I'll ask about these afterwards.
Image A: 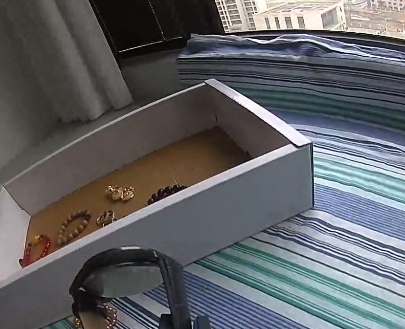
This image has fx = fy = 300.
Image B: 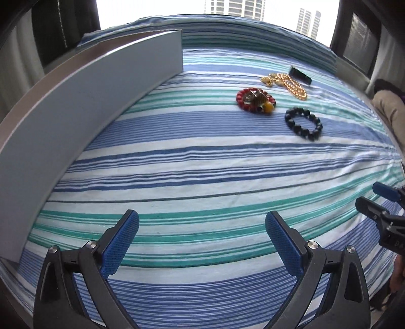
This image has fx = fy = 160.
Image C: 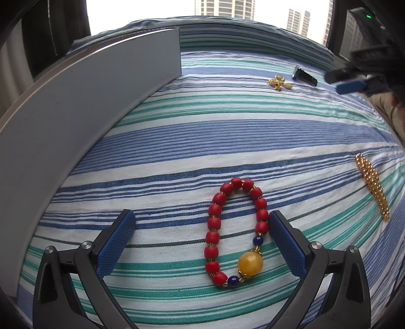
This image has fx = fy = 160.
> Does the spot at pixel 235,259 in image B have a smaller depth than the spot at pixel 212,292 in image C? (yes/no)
No
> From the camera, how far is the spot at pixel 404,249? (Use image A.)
0.287 m
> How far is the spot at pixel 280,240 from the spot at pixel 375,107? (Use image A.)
0.343 m
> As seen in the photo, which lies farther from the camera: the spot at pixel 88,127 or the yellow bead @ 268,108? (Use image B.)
The yellow bead @ 268,108
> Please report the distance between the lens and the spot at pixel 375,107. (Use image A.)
0.492 m
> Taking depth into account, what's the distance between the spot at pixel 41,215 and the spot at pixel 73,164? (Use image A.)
0.126 m
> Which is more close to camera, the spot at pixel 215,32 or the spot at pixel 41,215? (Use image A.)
The spot at pixel 41,215
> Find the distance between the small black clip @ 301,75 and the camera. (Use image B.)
0.283 m
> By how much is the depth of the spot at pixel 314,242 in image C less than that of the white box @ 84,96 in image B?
0.073 m
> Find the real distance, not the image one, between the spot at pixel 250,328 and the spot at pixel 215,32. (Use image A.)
0.748 m
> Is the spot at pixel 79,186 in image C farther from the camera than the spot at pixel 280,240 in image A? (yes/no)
No
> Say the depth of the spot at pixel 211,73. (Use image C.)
0.268 m
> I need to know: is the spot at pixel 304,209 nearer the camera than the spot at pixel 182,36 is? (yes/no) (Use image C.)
Yes
